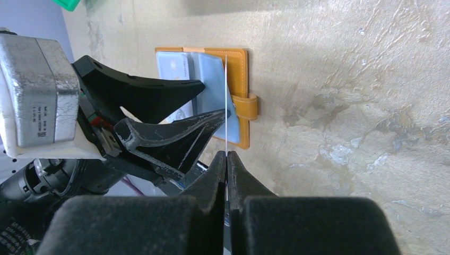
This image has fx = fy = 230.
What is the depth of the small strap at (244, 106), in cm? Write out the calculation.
True size ≈ 2.1 cm
Endpoints: (244, 98), (245, 119)
Apparent size = √((245 - 244)² + (119 - 98)²) = 21 px
Distance from the camera = focal length × true size / apparent size = 230 × 2.1 / 21 = 23.0 cm
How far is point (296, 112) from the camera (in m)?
0.197
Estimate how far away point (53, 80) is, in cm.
10.8
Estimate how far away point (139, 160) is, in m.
0.185
